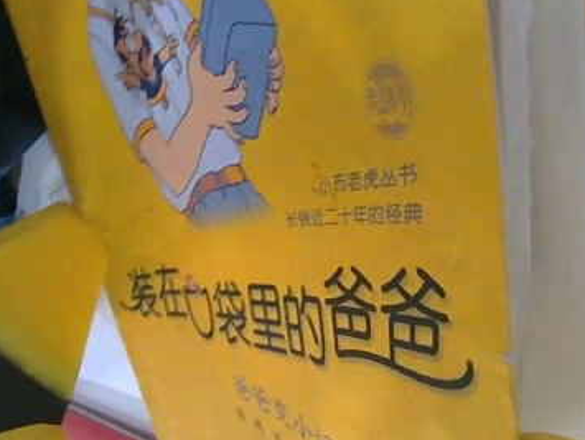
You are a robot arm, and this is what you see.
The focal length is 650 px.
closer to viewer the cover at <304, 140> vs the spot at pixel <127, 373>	the cover at <304, 140>
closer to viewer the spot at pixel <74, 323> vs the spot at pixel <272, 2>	the spot at pixel <272, 2>
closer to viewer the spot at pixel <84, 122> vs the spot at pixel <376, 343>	the spot at pixel <376, 343>
